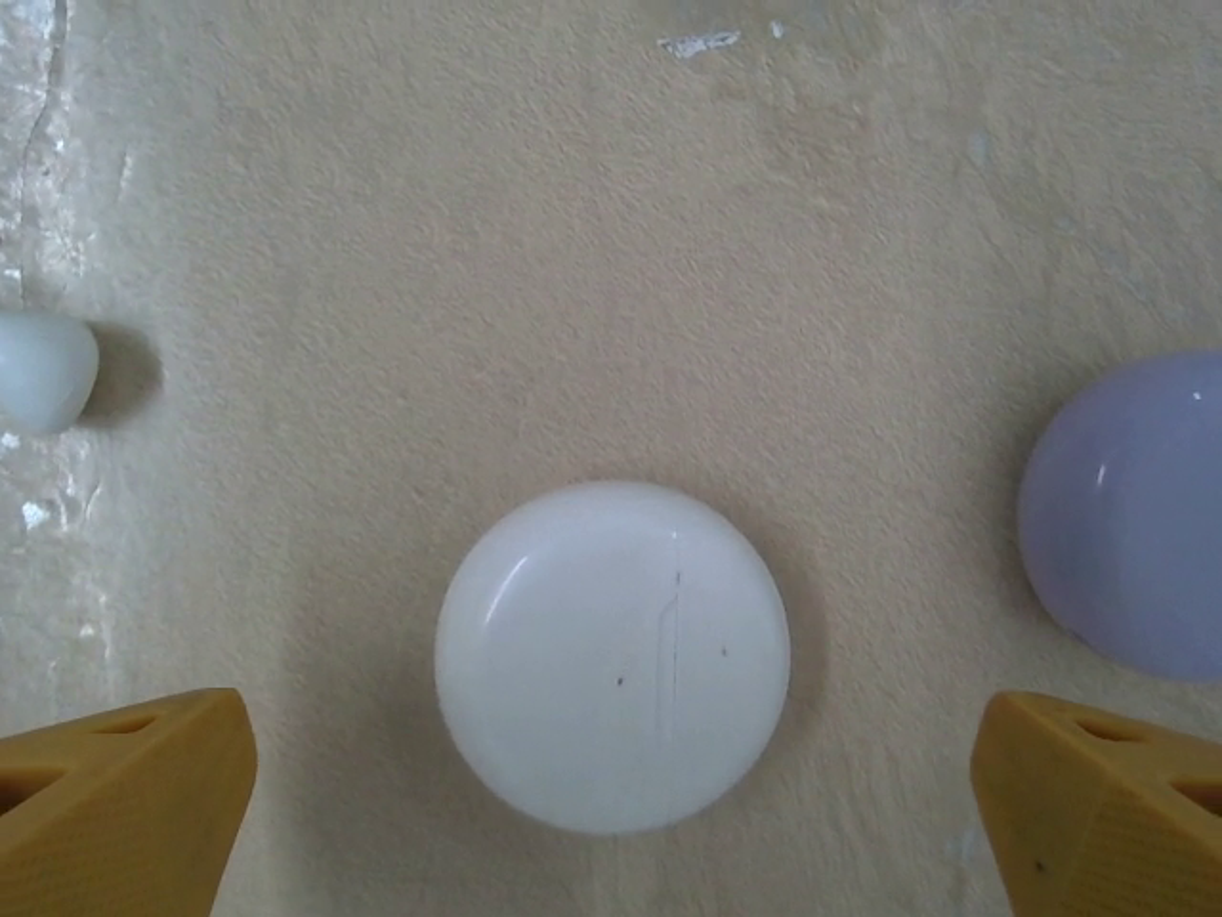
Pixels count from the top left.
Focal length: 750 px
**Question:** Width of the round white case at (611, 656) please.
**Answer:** 1.9 inches

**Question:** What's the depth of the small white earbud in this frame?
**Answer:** About 3.9 inches from the camera.

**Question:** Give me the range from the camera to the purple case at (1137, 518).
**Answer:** I'd say 4.1 inches.

